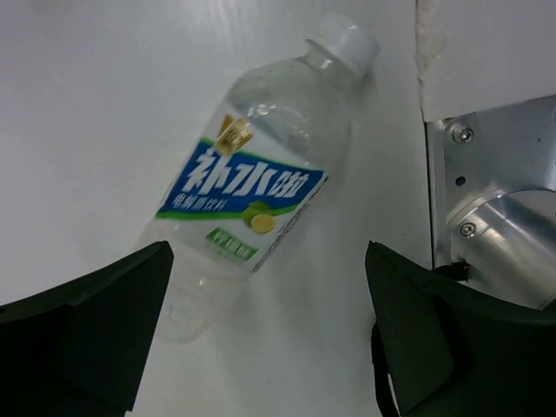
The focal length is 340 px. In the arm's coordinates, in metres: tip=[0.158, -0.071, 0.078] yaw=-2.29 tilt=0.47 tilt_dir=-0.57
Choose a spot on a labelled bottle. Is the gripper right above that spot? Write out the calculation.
Labelled bottle: at (269, 147)
Going straight down, the gripper lands at: (269, 232)
Offset right in the picture: about 0.001 m
Offset up in the picture: about 0.042 m
Picture right, in the arm's axes = (cos(yaw), sin(yaw)) = (cos(-2.29), sin(-2.29)) = (-0.659, -0.752)
Picture up, in the arm's axes = (-sin(yaw), cos(yaw)) = (0.752, -0.659)
Move = offset right * picture right + offset up * picture up = 0.001 * (-0.659, -0.752) + 0.042 * (0.752, -0.659) = (0.031, -0.028) m
New position = tip + move = (0.158, -0.071) + (0.031, -0.028) = (0.189, -0.099) m
Length of the move = sqrt(0.031^2 + (-0.028)^2) = 0.042 m
Lined up (within 0.02 m)? 0.042 >= 0.02, so no
